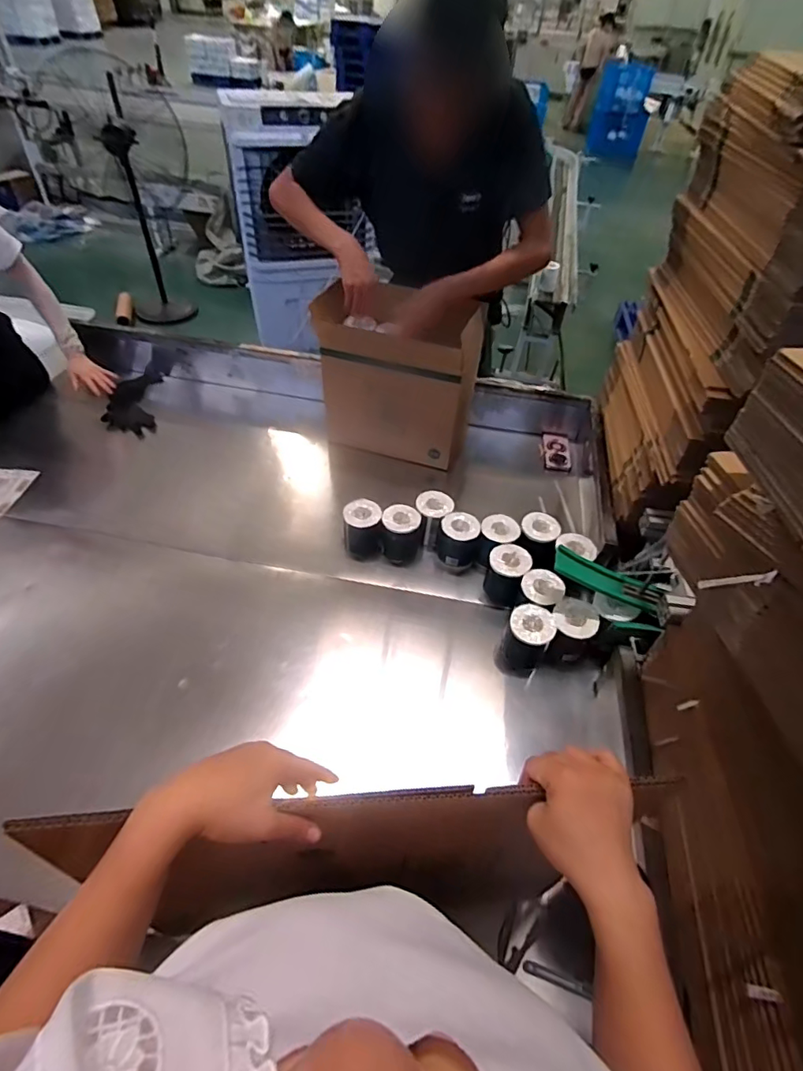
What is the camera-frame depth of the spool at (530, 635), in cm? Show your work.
Edge pixels: (539, 606), (514, 675)
Real size across the view ≈ 16.0 cm
Apparent size = √((539 - 514)² + (675 - 606)²) = 73 px
Focal length ≈ 510 px
Distance from the camera = focal length · real size / apparent size = 510 · 16.0 / 73 = 111.8 cm
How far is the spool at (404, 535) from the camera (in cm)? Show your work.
Edge pixels: (401, 504), (403, 566)
Real size across the view ≈ 15.9 cm
Apparent size = √((403 - 401)² + (566 - 504)²) = 62 px
Distance from the camera = focal length · real size / apparent size = 510 · 15.9 / 62 = 130.8 cm
